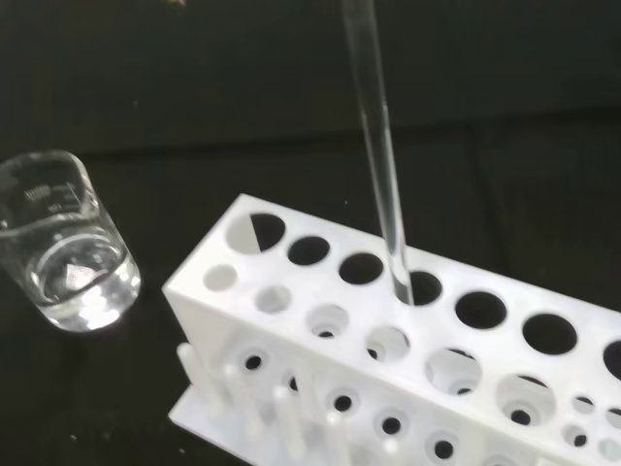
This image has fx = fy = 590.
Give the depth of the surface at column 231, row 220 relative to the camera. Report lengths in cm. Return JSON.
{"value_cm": 31.0}
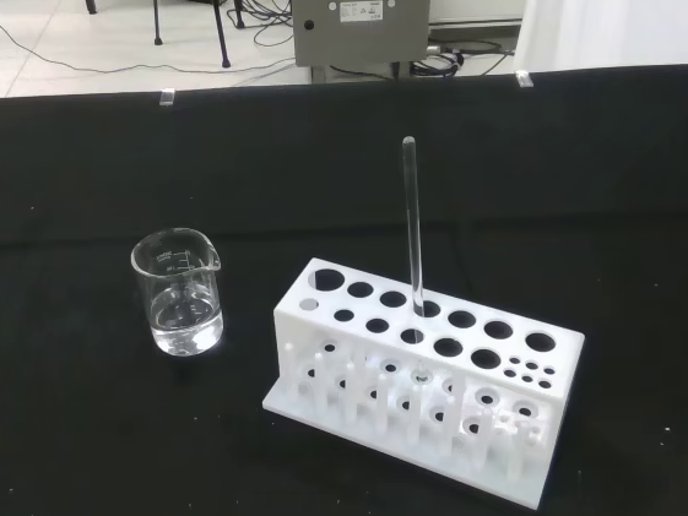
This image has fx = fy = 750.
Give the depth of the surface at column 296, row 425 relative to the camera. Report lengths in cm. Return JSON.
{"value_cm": 61.2}
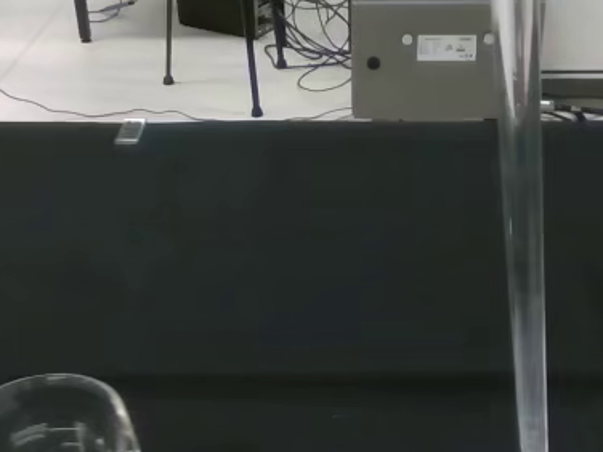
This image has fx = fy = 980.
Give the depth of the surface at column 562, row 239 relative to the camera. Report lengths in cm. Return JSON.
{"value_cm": 66.5}
